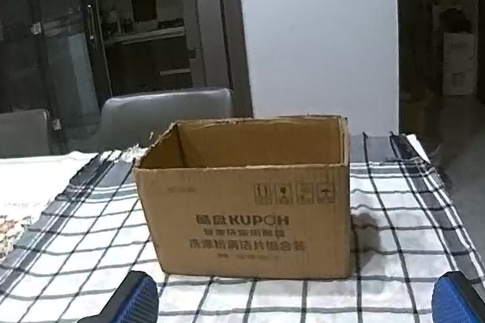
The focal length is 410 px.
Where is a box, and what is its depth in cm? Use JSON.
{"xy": [250, 215], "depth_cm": 42.6}
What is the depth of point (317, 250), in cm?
43.9
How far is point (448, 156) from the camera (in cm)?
239.2
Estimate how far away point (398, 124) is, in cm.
164.6
